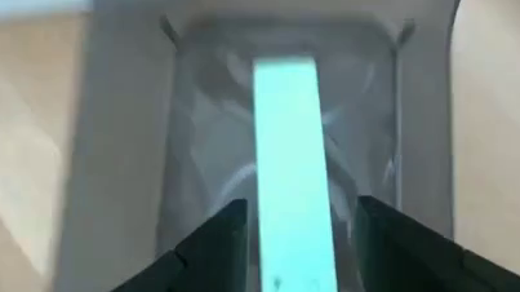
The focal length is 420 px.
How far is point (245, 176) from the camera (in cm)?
21.8
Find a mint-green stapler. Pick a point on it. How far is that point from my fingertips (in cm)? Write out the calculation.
Where the fingertips would meet: pixel (300, 213), depth: about 10.9 cm
Mint-green stapler: pixel (294, 185), depth: about 16.5 cm
Ahead = object depth - fingertip depth = 16.5 - 10.9 = 5.6 cm
Right of the fingertips: about 0.3 cm
Down from the fingertips: about -0.2 cm
Straight-line distance = sqrt(ahead^2 + right^2 + down^2) = sqrt(5.6^2 + 0.3^2 + (-0.2)^2) = 5.6 cm
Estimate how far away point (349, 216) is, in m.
0.210
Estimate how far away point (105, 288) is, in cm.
16.0
